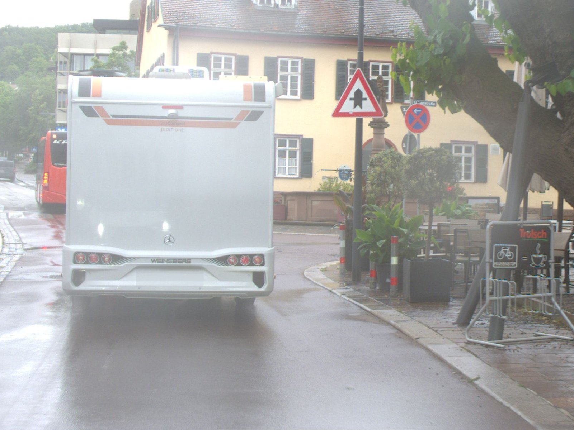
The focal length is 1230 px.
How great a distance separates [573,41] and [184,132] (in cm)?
418

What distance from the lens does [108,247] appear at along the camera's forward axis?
12.7 m

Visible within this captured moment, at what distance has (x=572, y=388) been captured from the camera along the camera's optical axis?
9.23m

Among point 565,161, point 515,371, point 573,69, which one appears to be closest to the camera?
point 515,371

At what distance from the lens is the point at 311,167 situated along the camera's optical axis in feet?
158

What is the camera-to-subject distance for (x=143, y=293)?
12676 mm

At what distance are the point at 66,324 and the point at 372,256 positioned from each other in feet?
17.4

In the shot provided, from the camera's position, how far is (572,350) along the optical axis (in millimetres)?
11320

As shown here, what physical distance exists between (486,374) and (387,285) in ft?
23.4

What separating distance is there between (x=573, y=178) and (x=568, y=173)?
8 centimetres

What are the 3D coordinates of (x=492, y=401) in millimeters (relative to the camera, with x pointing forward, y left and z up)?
(8800, -1470, -1331)

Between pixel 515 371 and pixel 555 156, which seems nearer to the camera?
pixel 515 371

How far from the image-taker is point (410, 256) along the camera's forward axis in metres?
16.6

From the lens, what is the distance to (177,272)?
12689 mm

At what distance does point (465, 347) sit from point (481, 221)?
901 cm

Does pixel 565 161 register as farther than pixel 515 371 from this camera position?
Yes

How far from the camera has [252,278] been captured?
42.1 feet

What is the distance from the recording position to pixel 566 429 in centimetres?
779

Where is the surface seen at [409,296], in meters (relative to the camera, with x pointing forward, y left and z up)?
(15.65, -1.56, -1.04)

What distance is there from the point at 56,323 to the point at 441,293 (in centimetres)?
501

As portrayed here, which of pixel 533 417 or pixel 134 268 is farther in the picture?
pixel 134 268

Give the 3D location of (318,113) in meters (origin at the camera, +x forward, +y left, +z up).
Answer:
(48.17, -1.24, 3.96)

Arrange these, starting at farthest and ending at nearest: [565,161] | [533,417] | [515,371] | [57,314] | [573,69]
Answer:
[57,314], [565,161], [573,69], [515,371], [533,417]
